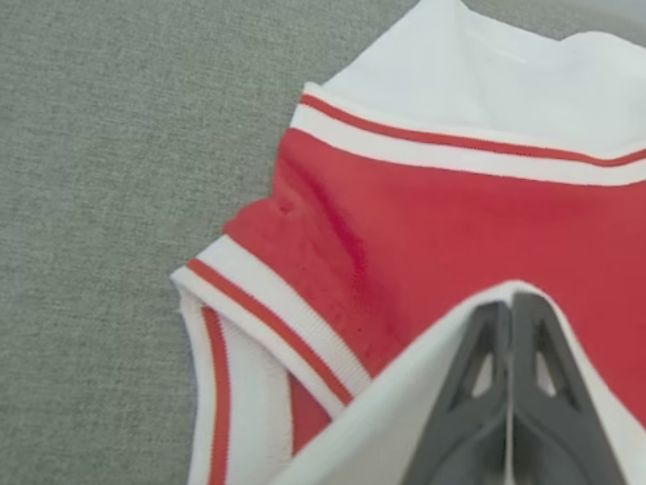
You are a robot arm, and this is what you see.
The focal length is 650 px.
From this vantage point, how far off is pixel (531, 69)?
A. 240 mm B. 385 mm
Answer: A.
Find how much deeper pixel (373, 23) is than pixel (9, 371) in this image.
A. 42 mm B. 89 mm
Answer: B.
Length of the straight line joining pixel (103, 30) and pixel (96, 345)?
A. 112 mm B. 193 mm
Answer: A.
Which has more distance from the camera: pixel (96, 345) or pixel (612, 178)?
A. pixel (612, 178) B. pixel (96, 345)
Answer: A.
